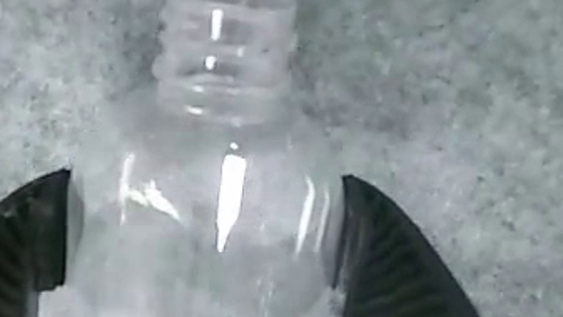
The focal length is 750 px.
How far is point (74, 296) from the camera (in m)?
0.123
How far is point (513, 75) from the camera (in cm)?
13.2
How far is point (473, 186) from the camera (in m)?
0.141
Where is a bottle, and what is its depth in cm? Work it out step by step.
Pixel: (239, 294)
Edges: (69, 226), (336, 243)
Apparent span = √((336 − 69)² + (243 − 226)²) = 268 px
True span ≈ 4.3 cm
Depth = focal length × true span ÷ apparent span = 750 × 4.3 ÷ 268 = 12.0 cm
